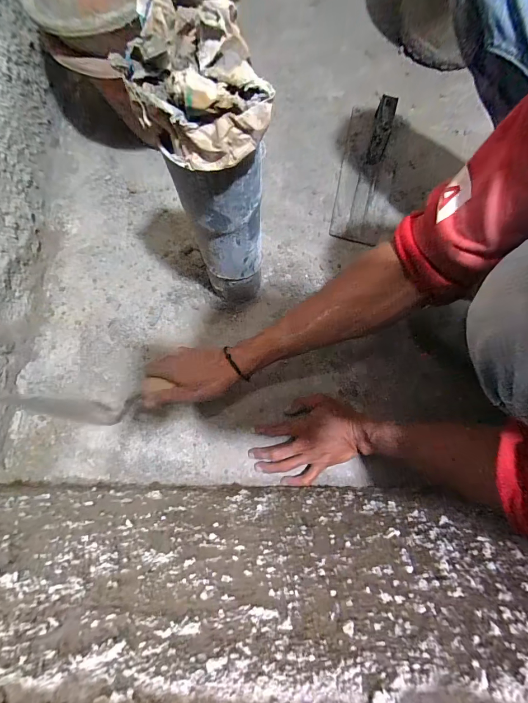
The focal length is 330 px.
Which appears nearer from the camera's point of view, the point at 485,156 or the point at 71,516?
the point at 485,156

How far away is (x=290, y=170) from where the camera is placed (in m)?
0.660

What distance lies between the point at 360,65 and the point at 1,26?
63.0 cm

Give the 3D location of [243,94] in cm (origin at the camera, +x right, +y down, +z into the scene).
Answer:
(-1.5, -18.9, 24.6)

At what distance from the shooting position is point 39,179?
601 millimetres

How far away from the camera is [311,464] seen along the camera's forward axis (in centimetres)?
51.3

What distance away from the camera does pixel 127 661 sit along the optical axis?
135mm

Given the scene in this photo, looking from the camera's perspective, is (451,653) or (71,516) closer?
(451,653)

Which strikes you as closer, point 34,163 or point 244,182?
point 244,182

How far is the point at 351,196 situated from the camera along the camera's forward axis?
2.073 feet

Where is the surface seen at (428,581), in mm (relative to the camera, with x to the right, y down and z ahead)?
(101, 142, 207)

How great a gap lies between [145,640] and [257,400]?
420 mm

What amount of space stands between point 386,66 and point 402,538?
85.5 cm

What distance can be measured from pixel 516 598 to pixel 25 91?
0.868 meters

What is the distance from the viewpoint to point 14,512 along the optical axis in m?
0.348

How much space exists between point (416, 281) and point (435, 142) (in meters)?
0.472

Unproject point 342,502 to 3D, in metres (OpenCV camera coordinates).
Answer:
(0.098, 0.187, 0.416)

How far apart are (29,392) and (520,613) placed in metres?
0.650

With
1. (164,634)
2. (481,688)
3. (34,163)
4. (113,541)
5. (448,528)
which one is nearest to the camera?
(481,688)

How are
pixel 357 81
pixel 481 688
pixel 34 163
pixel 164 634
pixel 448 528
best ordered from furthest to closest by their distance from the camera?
pixel 357 81, pixel 34 163, pixel 448 528, pixel 164 634, pixel 481 688

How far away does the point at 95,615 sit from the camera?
16.6 cm

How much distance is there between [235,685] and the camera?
0.418 ft

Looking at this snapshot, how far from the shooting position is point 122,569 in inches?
8.57
